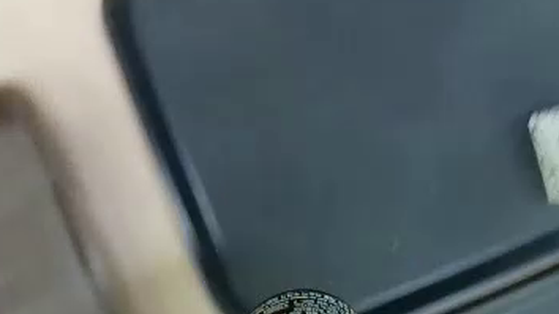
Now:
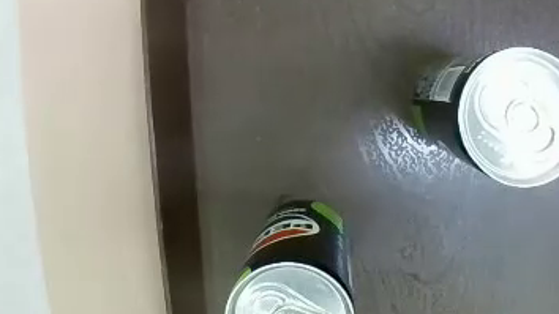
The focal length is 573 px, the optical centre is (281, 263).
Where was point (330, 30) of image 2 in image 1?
out of view
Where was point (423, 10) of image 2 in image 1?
out of view
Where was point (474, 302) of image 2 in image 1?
out of view
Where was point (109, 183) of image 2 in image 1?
out of view
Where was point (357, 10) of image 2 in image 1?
out of view
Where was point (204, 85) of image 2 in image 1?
out of view
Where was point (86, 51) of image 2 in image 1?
out of view
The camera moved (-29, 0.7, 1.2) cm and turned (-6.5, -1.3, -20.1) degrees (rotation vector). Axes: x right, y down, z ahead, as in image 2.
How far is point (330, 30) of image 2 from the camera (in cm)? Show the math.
Same point in image 1: out of view, so can't triangulate
Depth ≈ 29.8 cm
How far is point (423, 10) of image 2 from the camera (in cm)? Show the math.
Same point in image 1: out of view, so can't triangulate
Depth ≈ 29.0 cm
